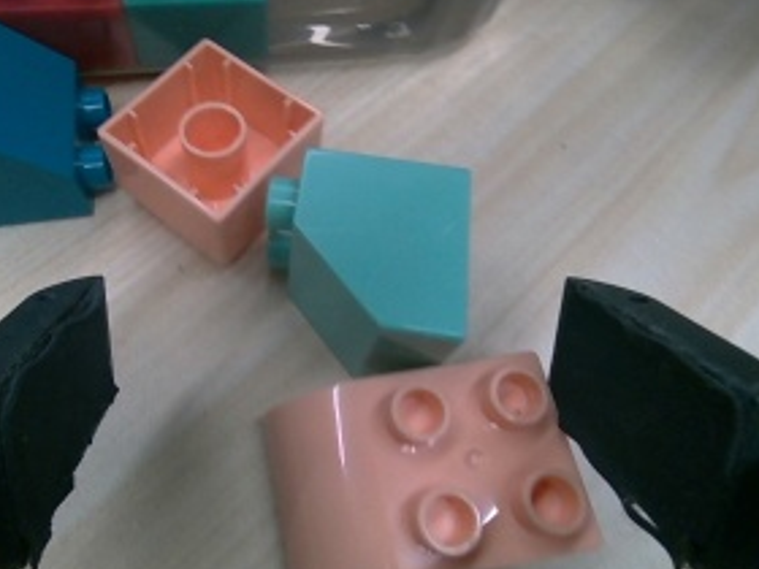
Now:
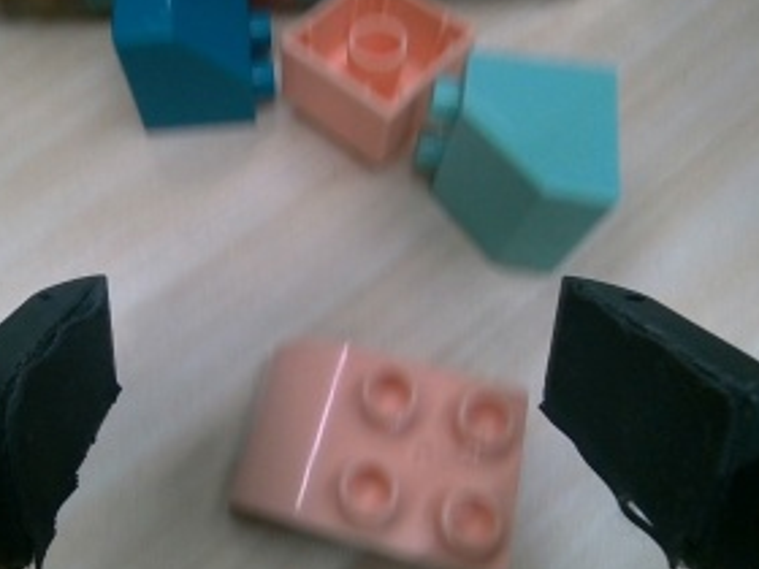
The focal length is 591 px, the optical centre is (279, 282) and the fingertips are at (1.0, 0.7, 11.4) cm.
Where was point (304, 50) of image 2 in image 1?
[125, 147]
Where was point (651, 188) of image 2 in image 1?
[529, 276]
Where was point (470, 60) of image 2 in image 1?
[305, 162]
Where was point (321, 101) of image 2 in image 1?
[154, 196]
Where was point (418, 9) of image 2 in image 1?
[261, 92]
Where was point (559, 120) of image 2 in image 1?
[403, 235]
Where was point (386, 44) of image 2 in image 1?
[222, 134]
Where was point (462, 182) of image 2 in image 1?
[310, 293]
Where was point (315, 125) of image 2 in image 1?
[155, 215]
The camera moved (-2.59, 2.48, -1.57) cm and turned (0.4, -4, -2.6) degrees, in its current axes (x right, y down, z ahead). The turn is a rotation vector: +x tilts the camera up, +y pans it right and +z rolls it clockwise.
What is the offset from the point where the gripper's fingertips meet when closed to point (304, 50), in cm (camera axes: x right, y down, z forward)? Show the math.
In image 1: (125, 147)
Lens distortion: small
With the camera's turn undone = (125, 147) rotated by (-0.4, 4, 2.6) degrees = (175, 148)
Shift in x = 175 - 304 = -129 px
Pixels from centre = 175 - 279 = -104 px
Depth = (focal length * move right - pixels from centre * move ahead) / shift = (591 * (-2.59) - (-104) * (-1.57)) / (-129) = (-1530.69 - 163.28) / (-129) = -1693.97 / (-129) = 13.1 cm
Right of the camera = (x - centre x) * depth / focal length = (304 - 279) * 13.1 / 591 = 0.6 cm
Down from the camera = (y - centre y) * depth / focal length = (50 - 282) * 13.1 / 591 = -5.1 cm
From the fingertips = (right, down, depth) - fingertips = (0.6, -5.1, 13.1) - (1.0, 0.7, 11.4) = (-0.4, -5.8, 1.7) cm
Between the fingers? no
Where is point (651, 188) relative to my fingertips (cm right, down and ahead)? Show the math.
In image 1: (529, 276)
Lens distortion: small
With the camera's turn undone = (529, 276) rotated by (-0.4, 4, 2.6) degrees = (579, 293)
Shift in y = 293 - 188 = 105 px
Pixels from centre = 293 - 282 = 11 px
Depth = (focal length * move down - pixels from centre * move ahead) / shift = (591 * 2.48 - 11 * (-1.57)) / 105 = (1465.68 - (-17.27)) / 105 = 1482.95 / 105 = 14.1 cm
Right of the camera ~ 9.0 cm
Down from the camera ~ -2.3 cm
From the fingertips = (right, down, depth) - fingertips = (9.0, -2.3, 14.1) - (1.0, 0.7, 11.4) = (8.0, -3.0, 2.7) cm
Between the fingers? no
